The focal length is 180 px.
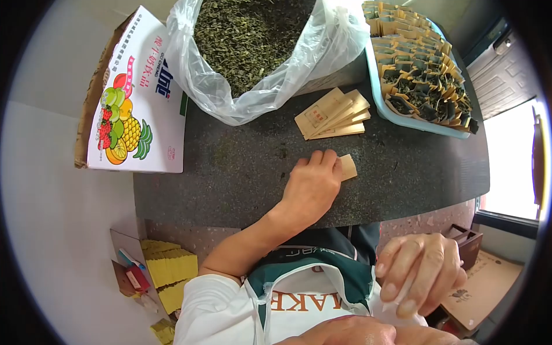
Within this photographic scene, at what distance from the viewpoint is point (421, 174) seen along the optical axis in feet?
0.94

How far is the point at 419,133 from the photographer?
282 mm

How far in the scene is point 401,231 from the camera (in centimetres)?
92.7

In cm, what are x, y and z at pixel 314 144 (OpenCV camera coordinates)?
(7.4, -5.4, 33.5)

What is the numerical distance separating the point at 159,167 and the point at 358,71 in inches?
17.36

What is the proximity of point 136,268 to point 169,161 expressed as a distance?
1.15m

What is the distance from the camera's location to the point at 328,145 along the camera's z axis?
330 mm

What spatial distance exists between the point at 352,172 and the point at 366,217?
0.10 metres

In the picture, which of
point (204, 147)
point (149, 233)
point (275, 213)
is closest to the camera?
point (275, 213)

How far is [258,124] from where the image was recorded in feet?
1.17

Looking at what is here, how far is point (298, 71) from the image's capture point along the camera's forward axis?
208 millimetres

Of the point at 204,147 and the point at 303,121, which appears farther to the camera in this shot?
the point at 204,147

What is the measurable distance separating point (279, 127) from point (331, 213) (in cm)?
19.7

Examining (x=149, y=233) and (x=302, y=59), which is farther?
(x=149, y=233)

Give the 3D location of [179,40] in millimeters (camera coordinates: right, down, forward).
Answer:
(-165, -222, 206)

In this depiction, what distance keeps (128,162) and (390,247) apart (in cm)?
39.0

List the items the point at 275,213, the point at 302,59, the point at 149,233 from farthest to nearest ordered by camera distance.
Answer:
1. the point at 149,233
2. the point at 275,213
3. the point at 302,59

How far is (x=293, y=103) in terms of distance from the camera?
1.120 feet

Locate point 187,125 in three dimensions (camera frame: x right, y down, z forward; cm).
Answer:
(-22.2, -11.7, 39.8)

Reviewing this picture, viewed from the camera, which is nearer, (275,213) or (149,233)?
(275,213)

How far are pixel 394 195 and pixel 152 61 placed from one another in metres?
0.57

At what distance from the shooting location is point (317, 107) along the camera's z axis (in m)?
0.33

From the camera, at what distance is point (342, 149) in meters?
0.32
